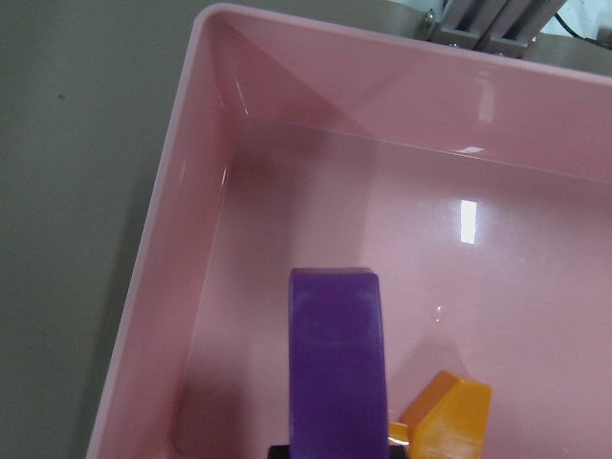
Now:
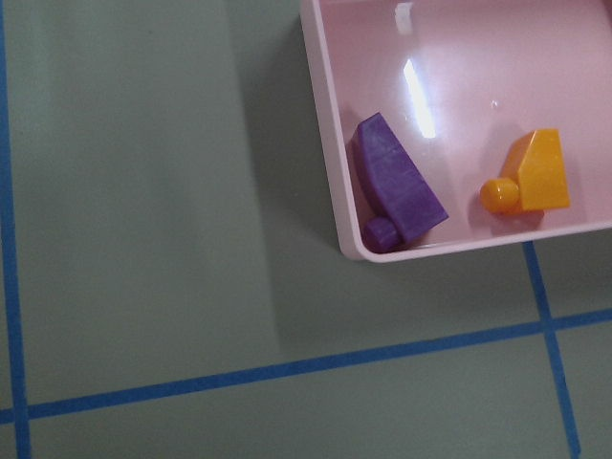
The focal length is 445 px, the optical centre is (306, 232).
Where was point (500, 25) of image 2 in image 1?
[484, 208]
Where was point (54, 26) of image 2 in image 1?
out of view
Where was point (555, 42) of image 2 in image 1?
[550, 253]
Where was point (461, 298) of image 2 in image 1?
out of view
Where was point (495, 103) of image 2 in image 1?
[439, 308]
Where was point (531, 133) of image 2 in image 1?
[455, 380]
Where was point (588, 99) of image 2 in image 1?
[568, 344]
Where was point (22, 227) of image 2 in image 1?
out of view
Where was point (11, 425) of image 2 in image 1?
out of view
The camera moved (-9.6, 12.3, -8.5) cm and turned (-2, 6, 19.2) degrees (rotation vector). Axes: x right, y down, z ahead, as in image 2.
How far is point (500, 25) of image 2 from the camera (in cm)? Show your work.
Same point in image 1: (484, 208)
Lens distortion: small
Corrected for the turn = (484, 208) rotated by (2, -6, -19.2) degrees = (414, 146)
Disparity in y = 146 − 25 = 121 px
Pixels from centre = 146 − 232 = -86 px
Depth = (focal length × move down − pixels from centre × move ahead) ÷ disparity = (445 × 12.3 − (-86) × (-8.5)) ÷ 121 = (5473.5 − 731) ÷ 121 = 4742.5 ÷ 121 = 39.2 cm
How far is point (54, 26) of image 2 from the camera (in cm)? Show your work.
Same point in image 1: out of view, so can't triangulate
Depth by eye ≈ 36.1 cm
